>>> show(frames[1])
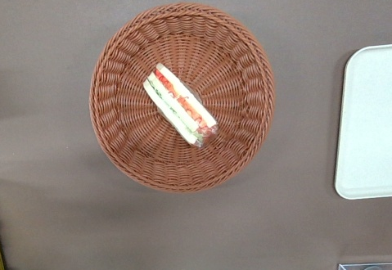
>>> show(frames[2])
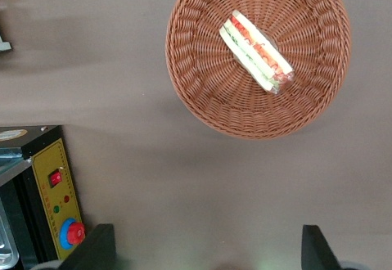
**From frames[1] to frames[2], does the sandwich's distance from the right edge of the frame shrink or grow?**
Shrink.

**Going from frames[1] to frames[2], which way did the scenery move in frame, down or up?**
Up.

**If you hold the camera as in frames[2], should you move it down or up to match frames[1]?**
Up.

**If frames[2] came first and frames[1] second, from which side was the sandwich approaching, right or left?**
Right.

